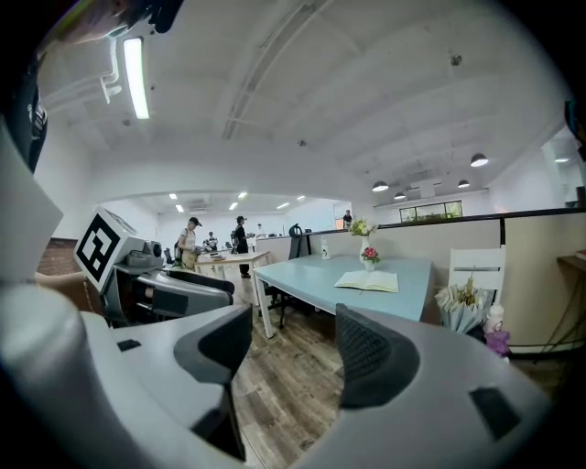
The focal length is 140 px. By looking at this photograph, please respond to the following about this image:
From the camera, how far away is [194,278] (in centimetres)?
16.8

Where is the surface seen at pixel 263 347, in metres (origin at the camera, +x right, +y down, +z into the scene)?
(-0.272, 1.037, 1.075)

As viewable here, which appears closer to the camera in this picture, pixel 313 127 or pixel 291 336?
pixel 291 336

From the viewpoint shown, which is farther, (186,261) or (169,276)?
(186,261)

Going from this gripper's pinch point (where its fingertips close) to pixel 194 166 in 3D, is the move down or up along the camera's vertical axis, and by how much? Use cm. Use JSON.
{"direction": "up", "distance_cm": 144.4}

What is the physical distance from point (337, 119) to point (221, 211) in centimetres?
514.6

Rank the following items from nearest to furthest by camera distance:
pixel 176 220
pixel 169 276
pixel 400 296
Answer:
pixel 169 276
pixel 400 296
pixel 176 220

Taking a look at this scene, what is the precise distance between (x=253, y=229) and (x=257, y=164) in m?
3.035

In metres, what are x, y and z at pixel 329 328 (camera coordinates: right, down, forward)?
(0.388, 0.970, 1.282)

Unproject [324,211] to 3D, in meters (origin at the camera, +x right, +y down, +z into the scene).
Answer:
(1.391, -1.104, 5.845)

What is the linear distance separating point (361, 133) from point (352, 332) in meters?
4.443

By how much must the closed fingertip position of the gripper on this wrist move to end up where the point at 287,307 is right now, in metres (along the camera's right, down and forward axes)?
(-0.056, 0.949, 1.731)

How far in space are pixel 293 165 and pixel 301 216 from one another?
9.002ft

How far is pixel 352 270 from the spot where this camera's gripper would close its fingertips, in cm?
82.5

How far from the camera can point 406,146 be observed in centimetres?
314.9

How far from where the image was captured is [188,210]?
15.710ft

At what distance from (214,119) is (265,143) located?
134.8 cm

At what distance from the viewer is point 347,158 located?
4.059 m

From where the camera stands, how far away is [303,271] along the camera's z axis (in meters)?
0.956

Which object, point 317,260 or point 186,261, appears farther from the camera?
point 186,261

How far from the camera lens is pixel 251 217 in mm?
5564

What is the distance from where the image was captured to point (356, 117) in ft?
8.130

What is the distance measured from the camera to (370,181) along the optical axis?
490.0cm

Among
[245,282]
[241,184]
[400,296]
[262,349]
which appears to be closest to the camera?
[400,296]

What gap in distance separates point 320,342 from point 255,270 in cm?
89.8

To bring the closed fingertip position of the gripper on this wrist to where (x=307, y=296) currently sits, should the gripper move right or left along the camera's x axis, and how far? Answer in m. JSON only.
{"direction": "right", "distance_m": 0.075}

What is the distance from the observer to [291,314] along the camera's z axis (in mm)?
1644
